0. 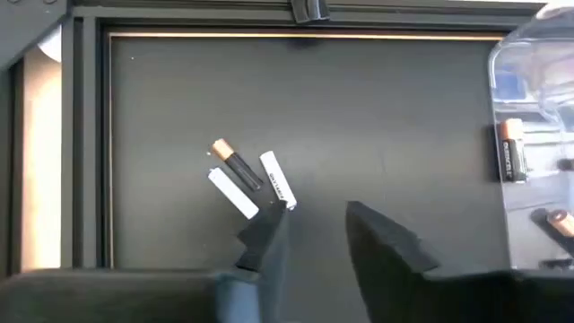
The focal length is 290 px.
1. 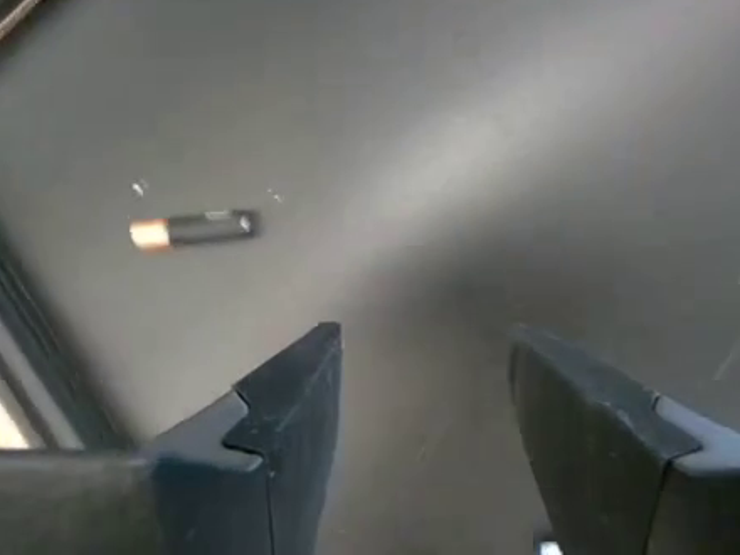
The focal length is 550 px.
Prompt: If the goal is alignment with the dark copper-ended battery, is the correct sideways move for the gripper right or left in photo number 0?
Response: right

